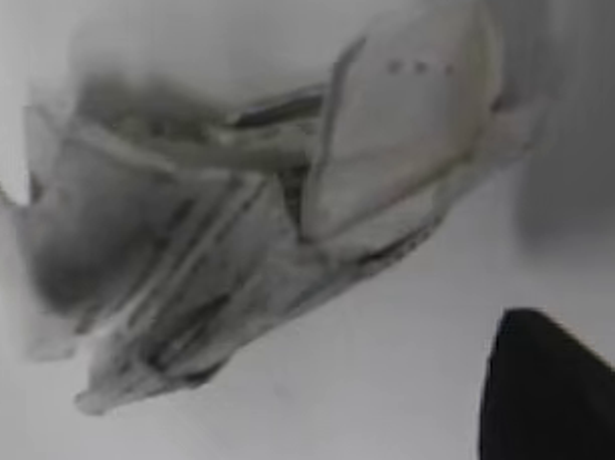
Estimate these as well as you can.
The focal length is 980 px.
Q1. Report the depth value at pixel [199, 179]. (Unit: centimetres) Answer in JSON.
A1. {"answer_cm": 11.9}

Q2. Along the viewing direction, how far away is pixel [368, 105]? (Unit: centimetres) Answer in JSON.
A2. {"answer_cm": 10.7}

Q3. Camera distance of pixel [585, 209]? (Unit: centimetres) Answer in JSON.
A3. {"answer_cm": 13.8}

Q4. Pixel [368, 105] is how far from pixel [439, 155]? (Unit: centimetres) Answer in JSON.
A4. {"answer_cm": 1.0}

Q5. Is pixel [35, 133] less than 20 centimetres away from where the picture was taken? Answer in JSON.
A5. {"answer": true}

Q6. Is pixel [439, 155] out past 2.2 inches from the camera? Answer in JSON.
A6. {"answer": true}

